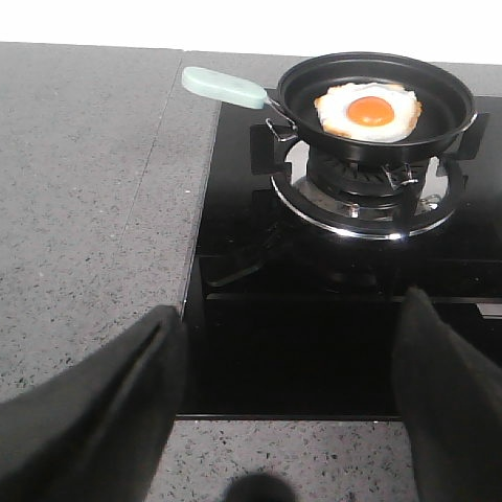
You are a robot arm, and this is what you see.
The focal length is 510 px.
If you scanned the image starting at its right edge, which would you reach last, the fried egg located at (x=365, y=112) or the pale green handle?
A) the pale green handle
B) the fried egg
A)
If someone looked at this image through the back of the sheet, on which side of the fried egg located at (x=365, y=112) would they see the pale green handle, left or right?
A) right
B) left
A)
